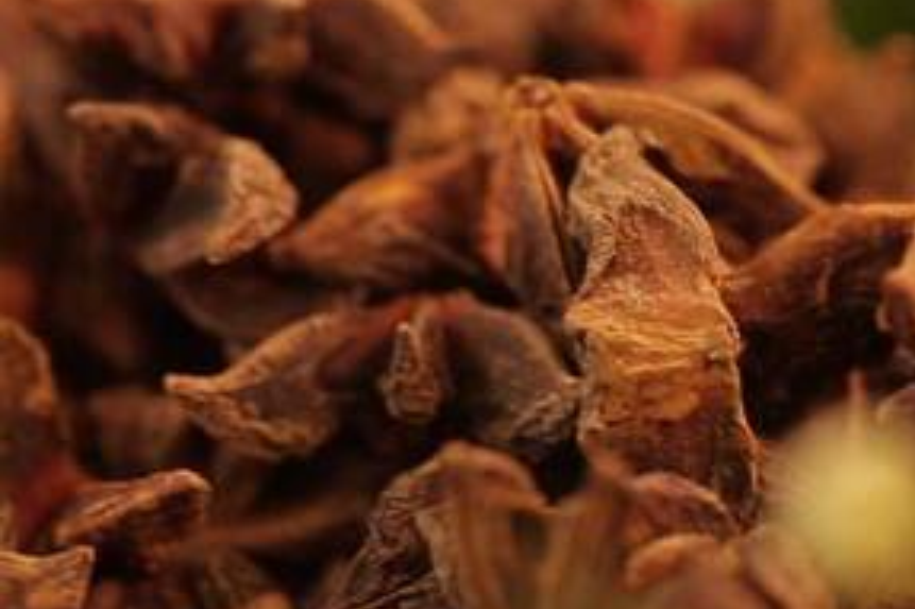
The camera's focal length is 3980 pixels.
Question: Hey, how wide's the dried herb fragment located at x=655, y=330? Report lengths in millimetres.
Answer: 5 mm

Question: How far does the dried herb fragment located at x=655, y=330 extend at its longest? Report lengths in millimetres.
Answer: 13 mm

